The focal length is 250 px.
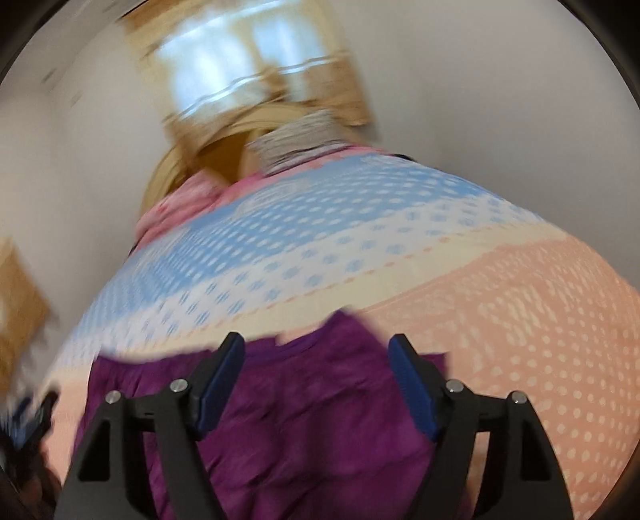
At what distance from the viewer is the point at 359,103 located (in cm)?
138.5

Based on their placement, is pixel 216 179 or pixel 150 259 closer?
pixel 150 259

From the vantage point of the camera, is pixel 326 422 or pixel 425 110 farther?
pixel 425 110

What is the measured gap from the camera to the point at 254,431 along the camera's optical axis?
0.18m

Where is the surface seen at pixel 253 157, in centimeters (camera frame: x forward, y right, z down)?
(152.6, -40.7, -79.6)

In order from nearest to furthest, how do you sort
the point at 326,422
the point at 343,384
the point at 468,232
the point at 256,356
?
1. the point at 326,422
2. the point at 343,384
3. the point at 256,356
4. the point at 468,232

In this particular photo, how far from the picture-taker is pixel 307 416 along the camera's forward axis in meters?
0.18

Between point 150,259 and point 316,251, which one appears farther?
point 150,259

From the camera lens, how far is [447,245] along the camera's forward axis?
31.8 cm

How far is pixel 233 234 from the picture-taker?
69.0cm

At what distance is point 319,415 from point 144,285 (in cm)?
74.7

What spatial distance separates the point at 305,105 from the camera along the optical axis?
4.641 feet

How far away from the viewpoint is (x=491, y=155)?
1.04 m

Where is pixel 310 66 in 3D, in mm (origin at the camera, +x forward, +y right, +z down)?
(1255, -13, -1431)

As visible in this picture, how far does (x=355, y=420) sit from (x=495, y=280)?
223mm

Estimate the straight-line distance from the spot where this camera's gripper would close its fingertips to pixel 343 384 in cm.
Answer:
9.3

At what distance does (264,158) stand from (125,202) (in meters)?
1.30

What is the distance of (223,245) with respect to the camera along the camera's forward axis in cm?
65.6

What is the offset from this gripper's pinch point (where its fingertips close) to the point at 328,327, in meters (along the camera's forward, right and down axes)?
(0.127, 0.016, 0.021)

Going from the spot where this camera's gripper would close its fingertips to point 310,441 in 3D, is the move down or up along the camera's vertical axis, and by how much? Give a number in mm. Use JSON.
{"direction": "down", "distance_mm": 97}

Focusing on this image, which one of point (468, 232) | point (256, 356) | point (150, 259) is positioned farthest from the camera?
point (150, 259)

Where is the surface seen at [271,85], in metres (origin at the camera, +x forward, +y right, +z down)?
(1.252, -0.270, -1.237)

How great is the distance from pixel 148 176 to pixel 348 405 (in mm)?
2047

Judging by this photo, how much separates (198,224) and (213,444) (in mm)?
1007

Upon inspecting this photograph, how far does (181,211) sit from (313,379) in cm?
134.6

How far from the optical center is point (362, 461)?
13.6 cm

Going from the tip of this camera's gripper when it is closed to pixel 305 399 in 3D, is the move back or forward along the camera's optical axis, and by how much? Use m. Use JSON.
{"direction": "forward", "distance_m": 0.064}
